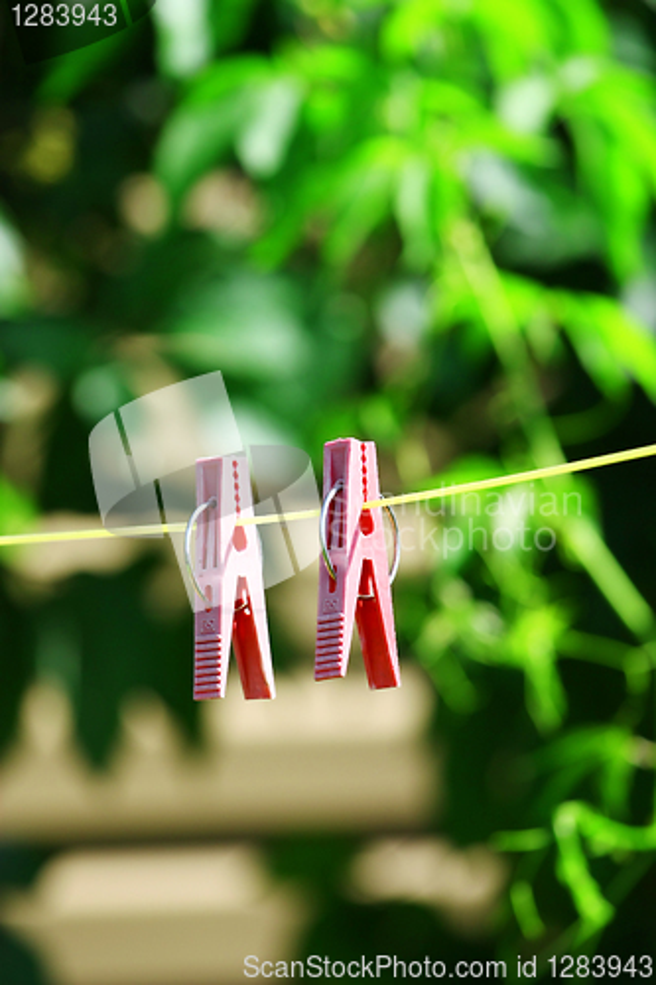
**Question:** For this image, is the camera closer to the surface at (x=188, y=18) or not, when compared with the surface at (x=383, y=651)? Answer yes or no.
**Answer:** No

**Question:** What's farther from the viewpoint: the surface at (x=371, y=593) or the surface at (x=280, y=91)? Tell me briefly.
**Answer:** It's the surface at (x=280, y=91).

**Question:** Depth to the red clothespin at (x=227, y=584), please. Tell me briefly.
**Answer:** Approximately 46.5 centimetres.

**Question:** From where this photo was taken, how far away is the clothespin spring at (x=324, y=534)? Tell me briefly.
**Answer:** About 45.4 centimetres from the camera.

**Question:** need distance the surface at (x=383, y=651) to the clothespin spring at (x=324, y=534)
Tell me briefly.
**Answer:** Estimated: 4.2 centimetres.

